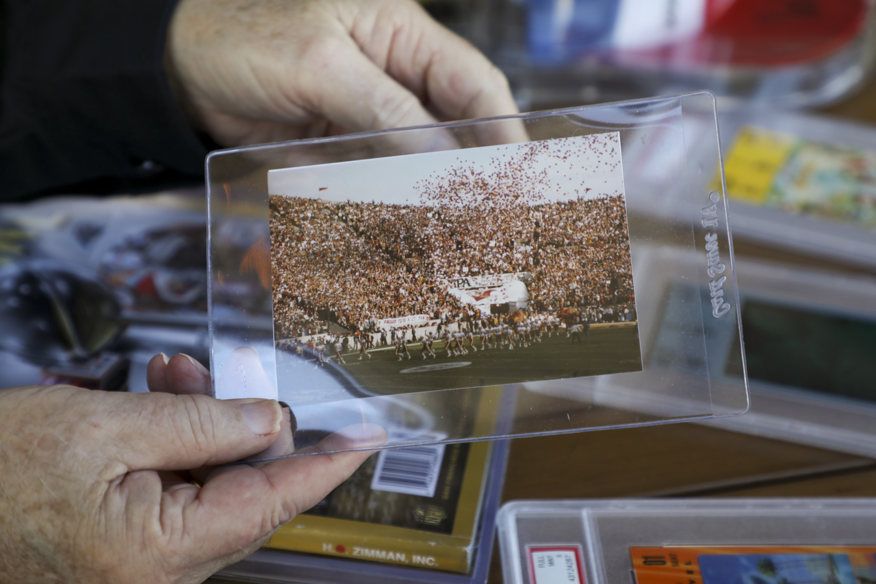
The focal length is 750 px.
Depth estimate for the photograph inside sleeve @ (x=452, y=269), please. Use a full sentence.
Looking through the camera, the photograph inside sleeve @ (x=452, y=269) is about 26.8 centimetres away.

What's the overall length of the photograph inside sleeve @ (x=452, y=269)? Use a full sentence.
Lengthwise, the photograph inside sleeve @ (x=452, y=269) comes in at around 12.9 centimetres.

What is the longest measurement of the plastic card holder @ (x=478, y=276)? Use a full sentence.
The longest measurement of the plastic card holder @ (x=478, y=276) is around 18.9 centimetres.

